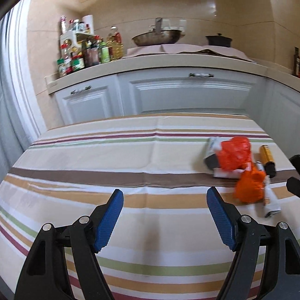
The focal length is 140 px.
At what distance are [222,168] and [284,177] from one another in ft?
0.455

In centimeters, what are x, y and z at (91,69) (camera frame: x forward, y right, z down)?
(55.3, -28.5, -38.2)

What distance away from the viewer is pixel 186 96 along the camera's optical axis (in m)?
0.649

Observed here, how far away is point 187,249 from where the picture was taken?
123 millimetres

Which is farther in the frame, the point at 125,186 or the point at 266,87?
the point at 266,87

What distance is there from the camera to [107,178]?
0.227m

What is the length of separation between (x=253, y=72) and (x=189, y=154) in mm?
669

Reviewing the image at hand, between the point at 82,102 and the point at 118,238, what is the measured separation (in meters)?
0.708

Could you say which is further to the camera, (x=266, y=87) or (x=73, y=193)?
(x=266, y=87)

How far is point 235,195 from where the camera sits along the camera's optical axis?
0.159 metres

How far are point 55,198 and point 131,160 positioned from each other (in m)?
0.161

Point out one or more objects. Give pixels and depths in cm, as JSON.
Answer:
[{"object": "striped tablecloth", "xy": [121, 166], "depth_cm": 24.7}, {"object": "red plastic bag", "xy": [234, 154], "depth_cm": 17.0}, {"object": "orange crumpled bag", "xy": [250, 187], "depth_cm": 14.2}]

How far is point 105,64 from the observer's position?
0.544 m

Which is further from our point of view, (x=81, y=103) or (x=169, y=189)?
(x=81, y=103)

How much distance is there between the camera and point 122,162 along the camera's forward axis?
256mm

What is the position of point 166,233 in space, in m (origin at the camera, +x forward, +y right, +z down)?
(0.143, 0.018, 0.097)

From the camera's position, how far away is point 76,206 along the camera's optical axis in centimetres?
18.5

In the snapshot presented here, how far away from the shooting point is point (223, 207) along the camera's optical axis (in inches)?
3.16
